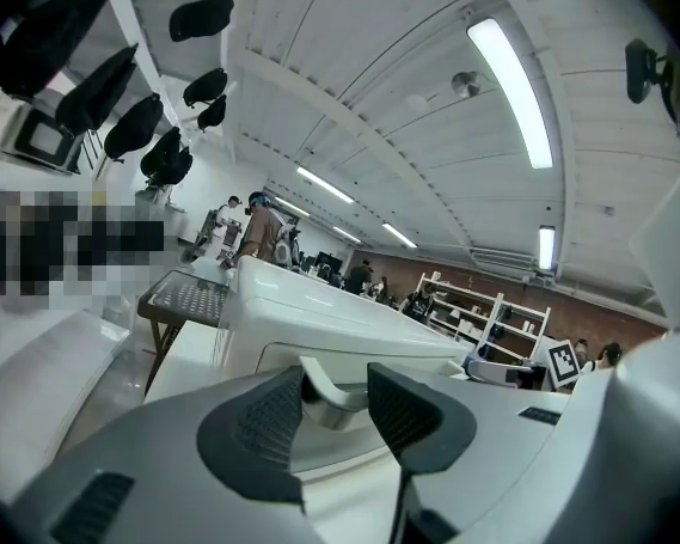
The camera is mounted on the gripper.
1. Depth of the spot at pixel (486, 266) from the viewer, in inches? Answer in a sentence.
The range from the camera to the spot at pixel (486, 266) is 135.1 inches.
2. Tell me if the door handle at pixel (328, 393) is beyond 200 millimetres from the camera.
no
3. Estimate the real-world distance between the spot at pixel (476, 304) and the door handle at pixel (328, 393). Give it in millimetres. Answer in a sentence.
A straight line from the spot at pixel (476, 304) to the door handle at pixel (328, 393) would be 4476 millimetres long.
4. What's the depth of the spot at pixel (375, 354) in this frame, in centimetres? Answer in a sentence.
Looking through the camera, the spot at pixel (375, 354) is about 14.2 centimetres away.
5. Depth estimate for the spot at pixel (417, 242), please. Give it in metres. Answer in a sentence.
The distance between the lens and the spot at pixel (417, 242) is 4.582 metres.
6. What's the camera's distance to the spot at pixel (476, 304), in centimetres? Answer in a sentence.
The camera is separated from the spot at pixel (476, 304) by 338.6 centimetres.
